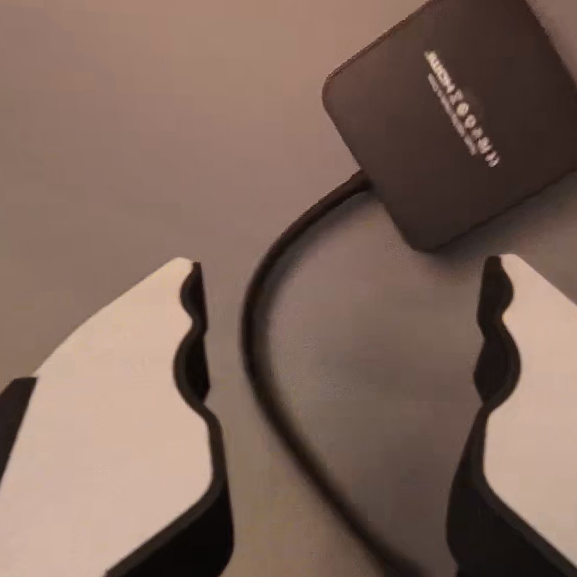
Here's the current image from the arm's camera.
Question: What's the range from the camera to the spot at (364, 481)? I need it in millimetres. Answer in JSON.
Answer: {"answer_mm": 194}

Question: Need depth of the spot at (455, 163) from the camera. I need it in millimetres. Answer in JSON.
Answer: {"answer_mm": 156}

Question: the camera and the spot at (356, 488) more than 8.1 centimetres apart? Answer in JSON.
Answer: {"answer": true}

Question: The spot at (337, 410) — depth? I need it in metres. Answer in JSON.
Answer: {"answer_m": 0.194}

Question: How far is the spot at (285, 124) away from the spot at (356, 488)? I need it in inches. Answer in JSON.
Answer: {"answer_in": 4.9}

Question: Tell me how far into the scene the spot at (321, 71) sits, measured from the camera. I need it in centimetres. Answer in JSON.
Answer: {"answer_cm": 18.1}

